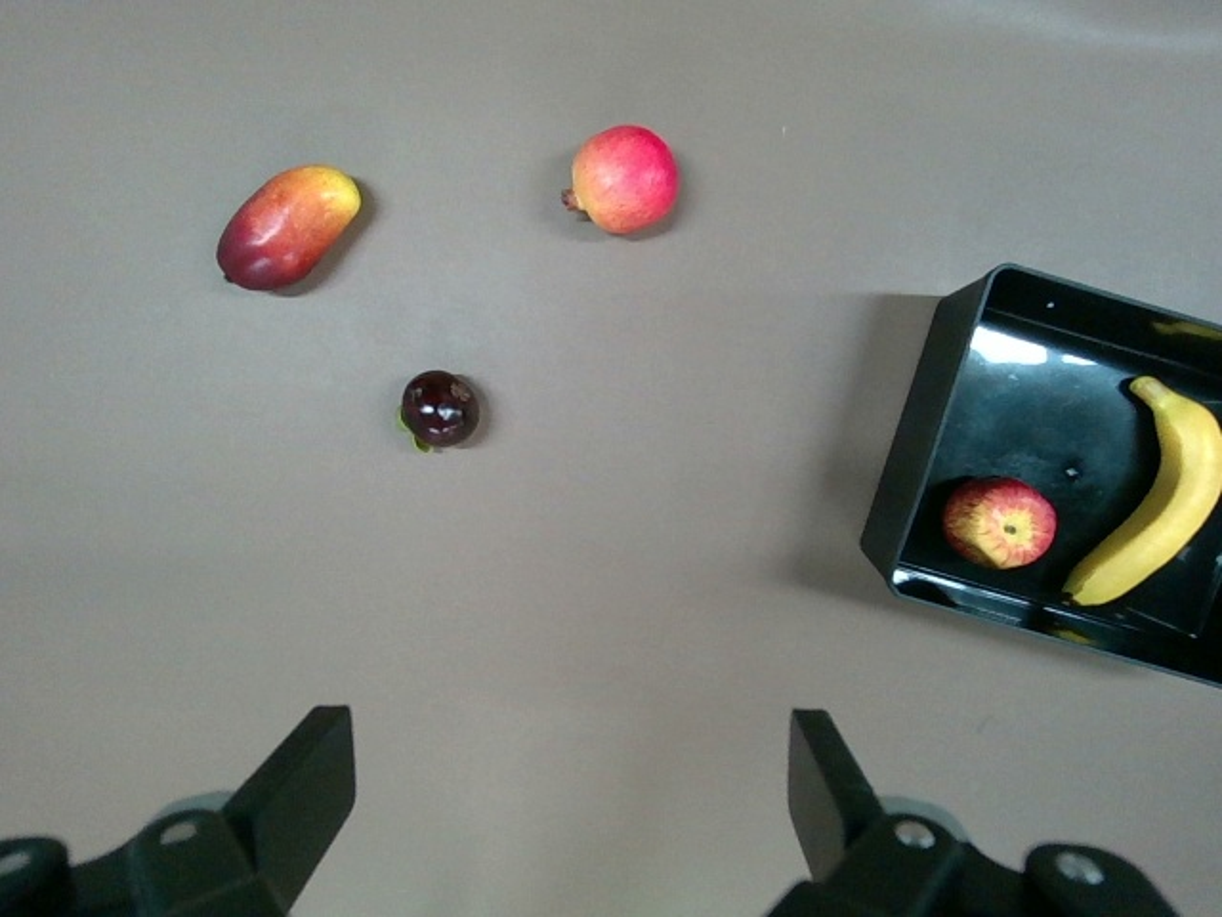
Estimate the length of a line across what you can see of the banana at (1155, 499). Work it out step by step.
True size ~ 15.8 cm
Endpoints: (1126, 590), (1188, 398)
Size in the image = sqrt((1188 - 1126)**2 + (590 - 398)**2) = 202 px
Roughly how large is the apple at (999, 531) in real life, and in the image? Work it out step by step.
True size ~ 7.0 cm
Endpoints: (999, 476), (999, 568)
Size in the image = 568 - 476 = 92 px
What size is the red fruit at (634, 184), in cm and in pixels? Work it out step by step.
True size ~ 7.9 cm
Endpoints: (578, 150), (671, 207)
Size in the image = sqrt((671 - 578)**2 + (207 - 150)**2) = 109 px
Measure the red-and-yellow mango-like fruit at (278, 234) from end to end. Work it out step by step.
True size ~ 12.0 cm
Endpoints: (232, 281), (342, 172)
Size in the image = sqrt((342 - 232)**2 + (281 - 172)**2) = 155 px
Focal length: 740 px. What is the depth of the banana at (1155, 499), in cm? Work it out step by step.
Distance from the camera = focal length * true size / size in the image = 740 * 15.8 / 202 = 57.9 cm
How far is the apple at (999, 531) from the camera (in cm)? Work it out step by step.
Distance from the camera = focal length * true size / size in the image = 740 * 7.0 / 92 = 56.3 cm
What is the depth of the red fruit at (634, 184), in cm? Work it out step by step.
Distance from the camera = focal length * true size / size in the image = 740 * 7.9 / 109 = 53.6 cm
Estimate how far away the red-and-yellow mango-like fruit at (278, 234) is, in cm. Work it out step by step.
Distance from the camera = focal length * true size / size in the image = 740 * 12.0 / 155 = 57.3 cm
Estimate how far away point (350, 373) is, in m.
0.614
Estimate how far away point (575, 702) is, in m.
0.644
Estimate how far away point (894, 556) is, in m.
0.527
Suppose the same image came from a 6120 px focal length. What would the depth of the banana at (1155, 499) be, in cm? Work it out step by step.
Distance from the camera = focal length * true size / size in the image = 6120 * 15.8 / 202 = 478.7 cm
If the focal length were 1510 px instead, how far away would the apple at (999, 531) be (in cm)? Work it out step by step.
Distance from the camera = focal length * true size / size in the image = 1510 * 7.0 / 92 = 114.9 cm
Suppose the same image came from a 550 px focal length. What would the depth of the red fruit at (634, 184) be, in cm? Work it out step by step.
Distance from the camera = focal length * true size / size in the image = 550 * 7.9 / 109 = 39.9 cm
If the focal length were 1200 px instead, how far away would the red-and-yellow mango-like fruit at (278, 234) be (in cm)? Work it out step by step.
Distance from the camera = focal length * true size / size in the image = 1200 * 12.0 / 155 = 92.9 cm
